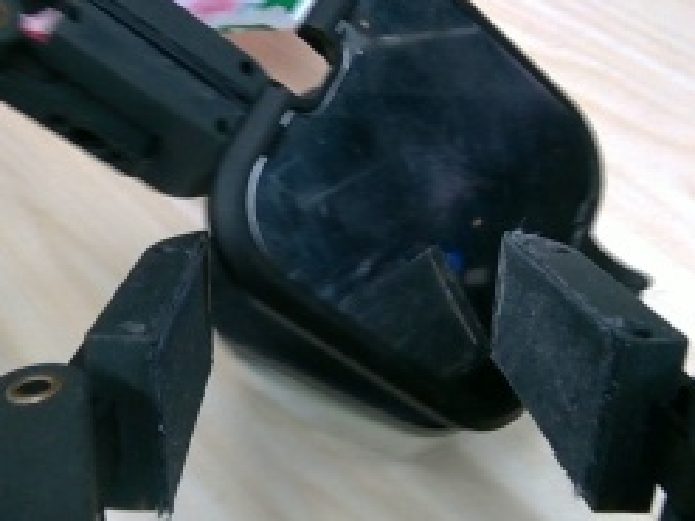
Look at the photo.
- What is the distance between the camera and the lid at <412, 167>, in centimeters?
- 13.0 cm
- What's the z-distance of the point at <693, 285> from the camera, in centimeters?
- 22.4 cm
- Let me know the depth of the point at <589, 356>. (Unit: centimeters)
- 7.5 cm
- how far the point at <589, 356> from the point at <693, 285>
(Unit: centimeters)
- 17.6 cm
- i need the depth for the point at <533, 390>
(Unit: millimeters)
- 88 mm
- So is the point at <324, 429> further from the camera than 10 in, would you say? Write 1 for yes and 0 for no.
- 0
